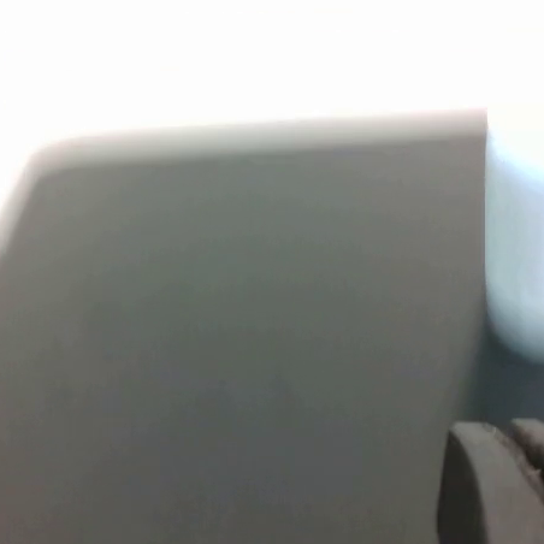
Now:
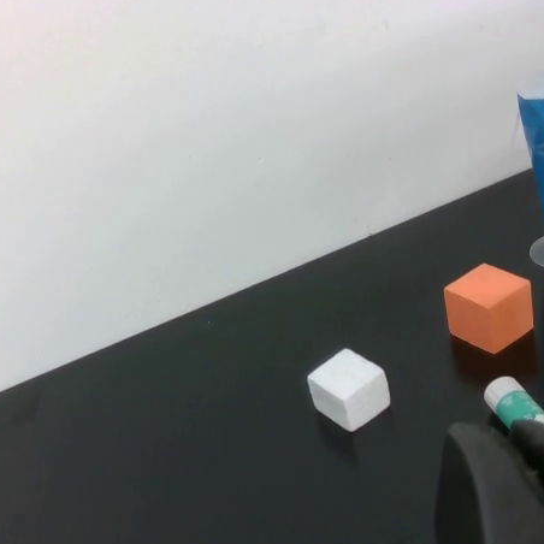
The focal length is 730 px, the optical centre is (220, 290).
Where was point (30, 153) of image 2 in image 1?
out of view
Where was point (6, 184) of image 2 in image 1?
out of view
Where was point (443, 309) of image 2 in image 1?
out of view
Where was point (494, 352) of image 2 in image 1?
out of view
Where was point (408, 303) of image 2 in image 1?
out of view
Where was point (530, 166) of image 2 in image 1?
out of view
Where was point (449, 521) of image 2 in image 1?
on the gripper
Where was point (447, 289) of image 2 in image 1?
out of view
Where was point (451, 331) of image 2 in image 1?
out of view
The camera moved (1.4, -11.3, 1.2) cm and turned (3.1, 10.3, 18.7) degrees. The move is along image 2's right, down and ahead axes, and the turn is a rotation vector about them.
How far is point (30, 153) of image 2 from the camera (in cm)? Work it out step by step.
Match in image 1: out of view, so can't triangulate
Depth ≈ 53.2 cm
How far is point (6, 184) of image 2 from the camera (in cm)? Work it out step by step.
Match in image 1: out of view, so can't triangulate
Depth ≈ 53.5 cm
